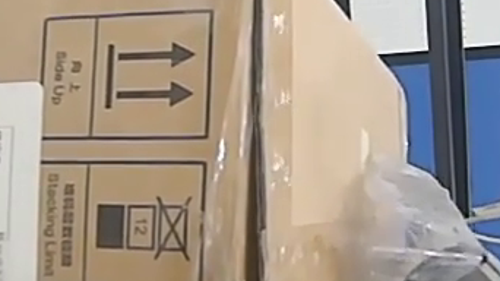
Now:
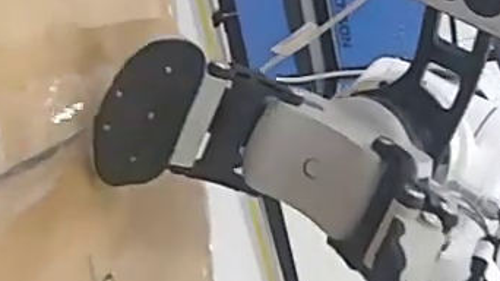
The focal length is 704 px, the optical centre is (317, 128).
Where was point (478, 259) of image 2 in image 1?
out of view
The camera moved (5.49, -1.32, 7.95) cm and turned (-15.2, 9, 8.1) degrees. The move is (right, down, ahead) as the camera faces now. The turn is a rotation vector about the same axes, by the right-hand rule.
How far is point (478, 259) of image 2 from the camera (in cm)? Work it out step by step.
In image 1: out of view, so can't triangulate
Depth ≈ 32.2 cm
